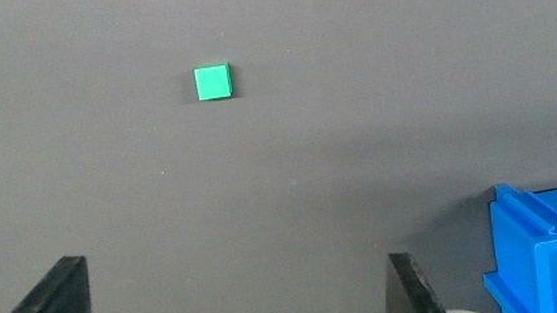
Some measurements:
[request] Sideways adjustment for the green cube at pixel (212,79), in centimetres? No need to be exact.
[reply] Left: 6 centimetres
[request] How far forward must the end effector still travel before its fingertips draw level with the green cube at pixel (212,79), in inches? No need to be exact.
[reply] 16 inches
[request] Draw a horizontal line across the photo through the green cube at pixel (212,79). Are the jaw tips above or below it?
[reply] Below
